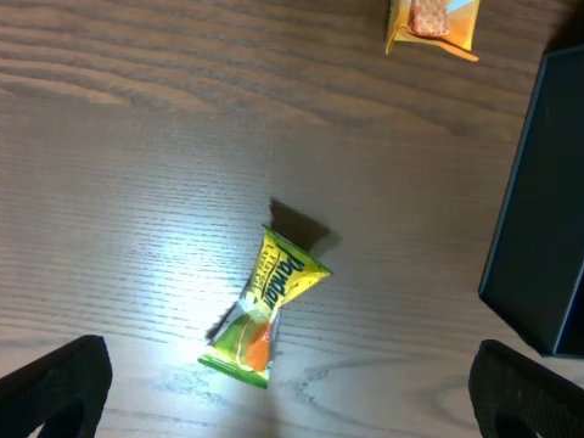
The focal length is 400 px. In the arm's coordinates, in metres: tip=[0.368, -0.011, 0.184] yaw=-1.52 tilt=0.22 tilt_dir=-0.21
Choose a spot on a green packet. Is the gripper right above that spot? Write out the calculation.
Green packet: at (260, 304)
Going straight down, the gripper lands at: (270, 201)
Gap right in the picture ≈ -0.007 m
Gap up in the picture ≈ -0.067 m
Picture right, in the arm's axes = (cos(yaw), sin(yaw)) = (cos(-1.52), sin(-1.52)) = (0.051, -0.999)
Picture up, in the arm's axes = (-sin(yaw), cos(yaw)) = (0.999, 0.051)
Move = gap right · picture right + gap up · picture up = -0.007 · (0.051, -0.999) + (-0.067) · (0.999, 0.051) = (-0.067, 0.004) m
Goal = tip + move = (0.368, -0.011) + (-0.067, 0.004) = (0.301, -0.007) m
Length of the move = √((-0.067)² + 0.004²) = 0.067 m
Lined up (within 0.02 m)? 0.067 ≥ 0.02, so no
